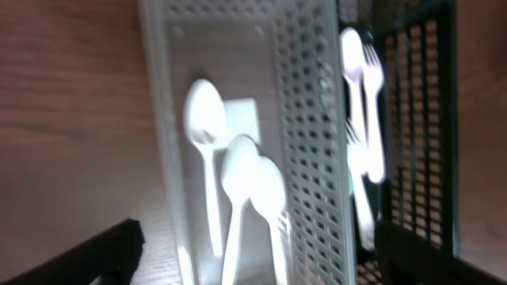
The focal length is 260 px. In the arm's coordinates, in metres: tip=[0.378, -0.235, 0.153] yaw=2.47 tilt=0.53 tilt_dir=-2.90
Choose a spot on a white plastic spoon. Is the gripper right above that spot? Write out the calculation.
White plastic spoon: at (268, 193)
Spot straight below the gripper: (196, 171)
Gap right in the image ≈ 0.071 m
Gap up in the image ≈ -0.025 m
Image right, in the arm's axes = (cos(yaw), sin(yaw)) = (cos(2.47), sin(2.47)) = (-0.783, 0.622)
Image up, in the arm's axes = (-sin(yaw), cos(yaw)) = (-0.622, -0.783)
Move = gap right · image right + gap up · image up = 0.071 · (-0.783, 0.622) + (-0.025) · (-0.622, -0.783) = (-0.040, 0.064) m
Goal = tip + move = (0.378, -0.235) + (-0.040, 0.064) = (0.338, -0.171) m
Distance to move = √((-0.040)² + 0.064²) = 0.075 m
Lined up (within 0.02 m)? 0.075 ≥ 0.02, so no
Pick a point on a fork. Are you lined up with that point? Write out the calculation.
Fork: at (372, 68)
Spot straight below the gripper: (196, 171)
Gap right in the image ≈ 0.192 m
Gap up in the image ≈ 0.110 m
Image right, in the arm's axes = (cos(yaw), sin(yaw)) = (cos(2.47), sin(2.47)) = (-0.783, 0.622)
Image up, in the arm's axes = (-sin(yaw), cos(yaw)) = (-0.622, -0.783)
Move = gap right · image right + gap up · image up = 0.192 · (-0.783, 0.622) + 0.110 · (-0.622, -0.783) = (-0.219, 0.033) m
Goal = tip + move = (0.378, -0.235) + (-0.219, 0.033) = (0.159, -0.202) m
Distance to move = √((-0.219)² + 0.033²) = 0.221 m
Lined up (within 0.02 m)? 0.221 ≥ 0.02, so no
